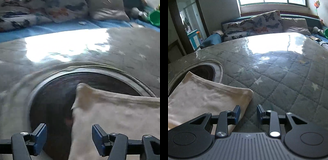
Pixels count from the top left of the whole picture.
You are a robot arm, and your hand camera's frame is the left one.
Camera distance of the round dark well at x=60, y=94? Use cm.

27.7 cm

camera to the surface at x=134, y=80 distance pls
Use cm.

33.4 cm

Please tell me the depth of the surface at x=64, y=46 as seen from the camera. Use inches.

16.6 in

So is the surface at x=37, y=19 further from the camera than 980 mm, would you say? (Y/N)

Y

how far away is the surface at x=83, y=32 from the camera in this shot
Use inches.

20.4 in

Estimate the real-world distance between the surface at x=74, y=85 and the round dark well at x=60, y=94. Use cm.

3.9 cm

